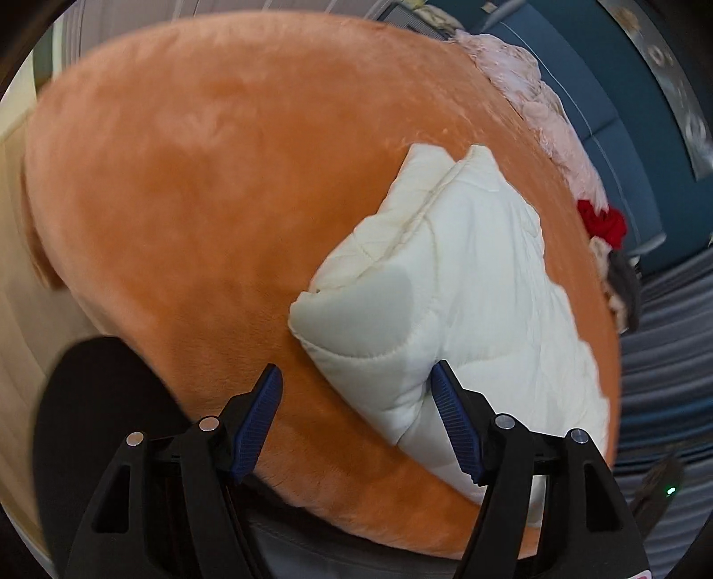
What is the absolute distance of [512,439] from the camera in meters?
0.062

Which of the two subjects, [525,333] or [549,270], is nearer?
[525,333]

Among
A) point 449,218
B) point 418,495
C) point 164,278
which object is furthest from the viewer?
point 418,495

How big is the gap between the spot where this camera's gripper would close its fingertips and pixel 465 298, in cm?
6.5

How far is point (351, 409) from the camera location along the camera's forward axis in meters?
0.143

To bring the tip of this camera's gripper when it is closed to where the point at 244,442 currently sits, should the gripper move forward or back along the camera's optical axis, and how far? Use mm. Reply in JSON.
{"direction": "back", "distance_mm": 62}

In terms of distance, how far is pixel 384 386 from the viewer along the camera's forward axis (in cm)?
11.2

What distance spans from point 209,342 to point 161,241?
5.6cm

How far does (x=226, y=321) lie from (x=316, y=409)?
0.063m

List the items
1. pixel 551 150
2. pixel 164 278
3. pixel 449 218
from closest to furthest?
pixel 164 278 < pixel 449 218 < pixel 551 150

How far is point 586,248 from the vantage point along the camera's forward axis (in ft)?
2.603

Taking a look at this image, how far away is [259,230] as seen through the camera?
0.140 m

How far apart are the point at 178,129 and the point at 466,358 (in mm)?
219

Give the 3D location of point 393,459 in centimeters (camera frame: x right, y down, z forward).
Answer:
(2.2, 10.0, 15.1)

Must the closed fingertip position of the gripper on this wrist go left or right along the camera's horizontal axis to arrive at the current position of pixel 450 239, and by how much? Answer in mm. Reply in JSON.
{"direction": "right", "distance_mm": 46}

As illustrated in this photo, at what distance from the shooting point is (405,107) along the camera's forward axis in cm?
28.0

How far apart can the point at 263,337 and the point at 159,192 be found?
9.8 cm

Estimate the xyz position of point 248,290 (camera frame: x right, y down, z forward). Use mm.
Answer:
(-54, -4, 129)

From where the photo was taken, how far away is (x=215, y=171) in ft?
0.432

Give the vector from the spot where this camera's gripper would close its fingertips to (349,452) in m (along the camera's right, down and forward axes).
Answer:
(-0.005, 0.051, 0.007)

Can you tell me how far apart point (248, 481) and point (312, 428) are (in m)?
0.045

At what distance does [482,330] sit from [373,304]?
0.073 m

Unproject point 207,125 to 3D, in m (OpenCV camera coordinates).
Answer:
(-0.097, -0.112, 0.133)

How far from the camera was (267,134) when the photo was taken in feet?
0.517

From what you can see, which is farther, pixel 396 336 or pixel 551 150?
pixel 551 150

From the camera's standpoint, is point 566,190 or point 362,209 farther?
point 566,190

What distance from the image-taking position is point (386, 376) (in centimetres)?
11.0
